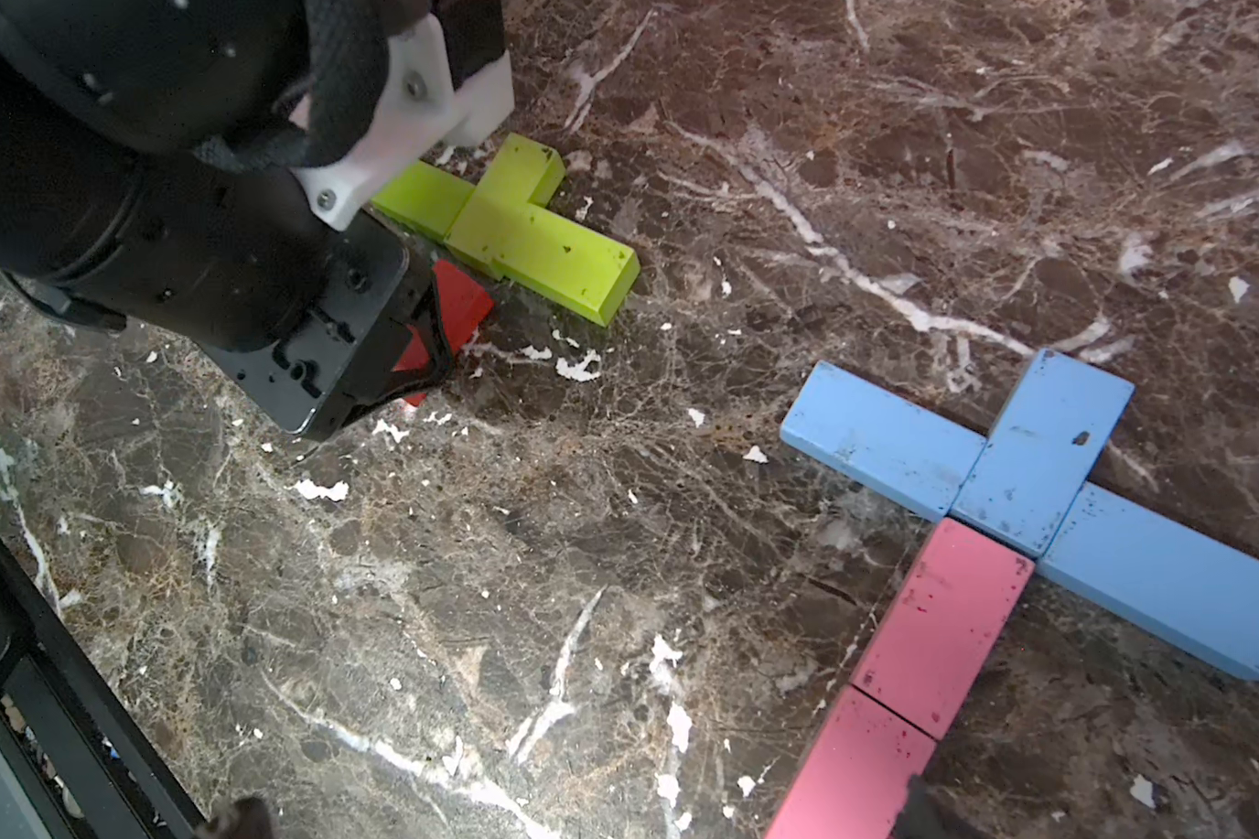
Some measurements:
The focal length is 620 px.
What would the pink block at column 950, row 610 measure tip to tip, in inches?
Around 2.3 inches, longest side.
